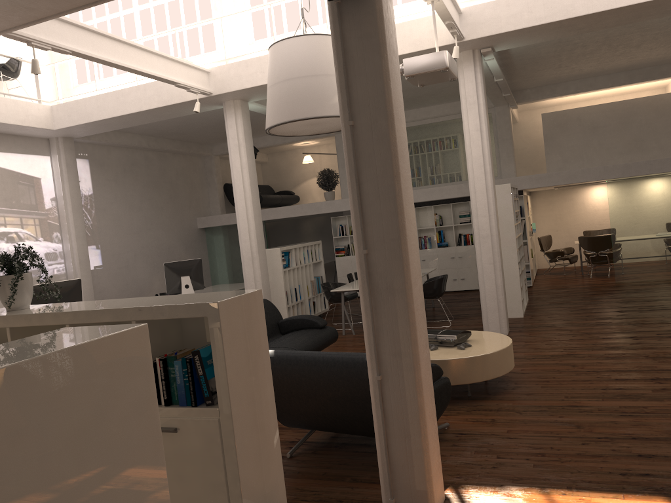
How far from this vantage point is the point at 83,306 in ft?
13.3

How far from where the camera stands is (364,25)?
418 centimetres

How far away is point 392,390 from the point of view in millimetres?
4335

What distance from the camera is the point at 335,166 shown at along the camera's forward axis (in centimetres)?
2205

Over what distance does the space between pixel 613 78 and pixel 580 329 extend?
8060 millimetres

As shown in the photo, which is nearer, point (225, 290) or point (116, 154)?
point (225, 290)

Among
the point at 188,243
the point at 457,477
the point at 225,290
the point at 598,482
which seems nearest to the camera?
the point at 598,482

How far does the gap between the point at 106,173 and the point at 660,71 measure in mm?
14358

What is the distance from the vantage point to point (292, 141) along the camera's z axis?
721 inches

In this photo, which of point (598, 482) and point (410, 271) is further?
point (598, 482)

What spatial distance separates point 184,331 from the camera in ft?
13.4

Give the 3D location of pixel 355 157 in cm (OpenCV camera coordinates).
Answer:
(15, -69, 426)

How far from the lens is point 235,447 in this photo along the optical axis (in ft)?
11.4

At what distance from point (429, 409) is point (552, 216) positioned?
16535 millimetres

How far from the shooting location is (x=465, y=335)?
7527 mm

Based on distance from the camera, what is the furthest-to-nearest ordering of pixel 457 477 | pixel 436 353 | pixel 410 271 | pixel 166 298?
pixel 436 353 > pixel 457 477 > pixel 410 271 > pixel 166 298

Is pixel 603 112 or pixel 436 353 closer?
pixel 436 353

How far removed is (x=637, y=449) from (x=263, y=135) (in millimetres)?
15270

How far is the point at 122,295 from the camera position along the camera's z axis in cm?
1535

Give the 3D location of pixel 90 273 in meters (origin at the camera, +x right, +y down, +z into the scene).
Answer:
(-5.88, 0.53, 13.93)

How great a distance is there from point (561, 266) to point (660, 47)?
23.0 ft

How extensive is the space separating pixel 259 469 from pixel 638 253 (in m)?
13.7

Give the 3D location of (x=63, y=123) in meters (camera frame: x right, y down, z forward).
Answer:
(-5.82, -2.74, 12.44)
